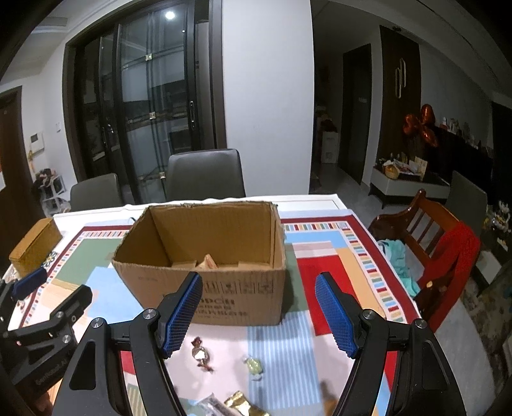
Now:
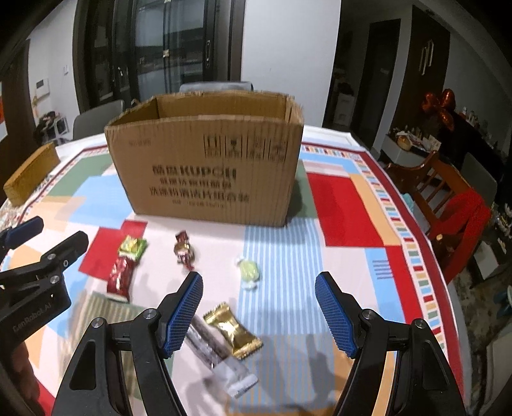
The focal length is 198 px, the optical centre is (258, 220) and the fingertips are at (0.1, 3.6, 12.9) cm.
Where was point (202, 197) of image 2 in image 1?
[208, 313]
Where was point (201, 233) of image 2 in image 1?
[211, 336]
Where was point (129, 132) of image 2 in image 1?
[136, 270]
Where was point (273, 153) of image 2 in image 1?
[262, 289]
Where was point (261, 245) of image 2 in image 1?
[262, 343]
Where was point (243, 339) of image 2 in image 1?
[256, 414]
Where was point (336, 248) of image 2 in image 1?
[325, 336]
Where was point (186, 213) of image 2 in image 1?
[196, 321]
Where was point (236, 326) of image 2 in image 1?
[249, 407]
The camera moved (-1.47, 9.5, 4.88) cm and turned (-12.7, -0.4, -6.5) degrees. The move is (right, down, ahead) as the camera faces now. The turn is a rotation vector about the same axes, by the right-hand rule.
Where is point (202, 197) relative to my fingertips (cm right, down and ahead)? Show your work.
Match in image 1: (208, 313)
Lens distortion: too large to triangulate
Depth by eye ~ 23.4 cm
Right of the camera ~ -6.9 cm
Down from the camera ~ -2.8 cm
Offset = (right, down, depth) - fingertips = (-6.9, -2.8, 23.4) - (0.1, 3.6, 12.9) = (-7.0, -6.4, 10.5) cm
Between the fingers? no
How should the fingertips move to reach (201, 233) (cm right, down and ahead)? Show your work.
Match in image 1: (211, 336)
Lens distortion: too large to triangulate
Depth by eye ~ 25.6 cm
Right of the camera ~ -7.7 cm
Down from the camera ~ 1.7 cm
Offset = (right, down, depth) - fingertips = (-7.7, 1.7, 25.6) - (0.1, 3.6, 12.9) = (-7.8, -1.9, 12.7) cm
Between the fingers? no
